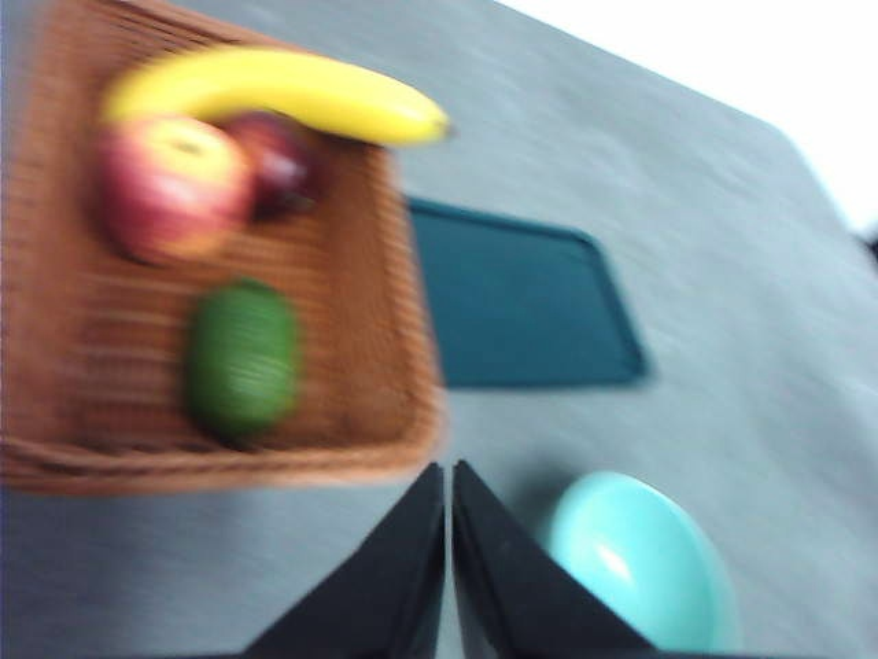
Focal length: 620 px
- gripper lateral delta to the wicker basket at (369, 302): Left 0.047 metres.
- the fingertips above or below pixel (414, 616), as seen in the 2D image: Above.
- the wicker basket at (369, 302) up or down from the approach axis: Down.
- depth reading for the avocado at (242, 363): 0.289 metres.
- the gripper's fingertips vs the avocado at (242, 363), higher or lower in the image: Lower.
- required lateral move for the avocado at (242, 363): Left.
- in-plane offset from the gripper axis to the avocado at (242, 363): Left 0.097 metres and down 0.045 metres.
